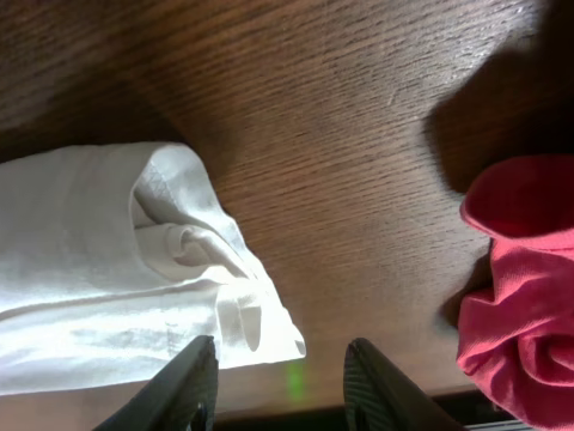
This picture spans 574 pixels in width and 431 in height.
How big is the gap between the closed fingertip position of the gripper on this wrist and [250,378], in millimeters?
157

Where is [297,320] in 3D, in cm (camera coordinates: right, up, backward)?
(0.5, -4.9, -18.2)

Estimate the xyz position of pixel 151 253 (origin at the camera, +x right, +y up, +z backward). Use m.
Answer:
(-0.037, -0.010, -0.106)

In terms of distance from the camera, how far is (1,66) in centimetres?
8.6

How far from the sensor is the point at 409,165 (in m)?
0.11

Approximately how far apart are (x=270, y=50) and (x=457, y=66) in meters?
0.04

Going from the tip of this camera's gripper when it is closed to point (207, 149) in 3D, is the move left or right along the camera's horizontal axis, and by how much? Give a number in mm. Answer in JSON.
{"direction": "left", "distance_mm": 20}

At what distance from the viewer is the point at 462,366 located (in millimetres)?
186

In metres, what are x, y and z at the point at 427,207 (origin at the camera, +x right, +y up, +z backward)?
(0.046, 0.003, -0.127)

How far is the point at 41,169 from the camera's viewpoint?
0.10 meters

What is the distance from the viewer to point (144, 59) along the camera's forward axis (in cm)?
8.6

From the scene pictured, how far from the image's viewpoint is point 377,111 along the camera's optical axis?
0.10 m

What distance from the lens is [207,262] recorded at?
0.12 meters

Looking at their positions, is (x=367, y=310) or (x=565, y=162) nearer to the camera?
(x=565, y=162)

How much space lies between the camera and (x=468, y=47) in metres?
0.09

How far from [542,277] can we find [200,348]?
0.425 ft

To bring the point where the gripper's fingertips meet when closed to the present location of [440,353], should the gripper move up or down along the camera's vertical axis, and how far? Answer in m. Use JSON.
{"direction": "down", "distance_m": 0.043}

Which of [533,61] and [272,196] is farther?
[272,196]

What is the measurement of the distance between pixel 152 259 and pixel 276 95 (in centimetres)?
5.5

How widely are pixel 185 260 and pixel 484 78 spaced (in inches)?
3.60

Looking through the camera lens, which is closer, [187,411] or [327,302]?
[187,411]

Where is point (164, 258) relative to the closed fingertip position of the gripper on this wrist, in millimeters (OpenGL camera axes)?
(-32, 23, -12)

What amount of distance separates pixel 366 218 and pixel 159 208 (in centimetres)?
6.6

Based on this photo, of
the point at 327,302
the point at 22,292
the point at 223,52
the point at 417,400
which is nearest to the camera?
the point at 417,400

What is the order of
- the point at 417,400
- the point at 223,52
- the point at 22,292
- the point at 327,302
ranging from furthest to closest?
the point at 327,302 > the point at 22,292 > the point at 223,52 > the point at 417,400

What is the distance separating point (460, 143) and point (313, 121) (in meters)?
0.04

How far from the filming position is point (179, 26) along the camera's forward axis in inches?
3.21
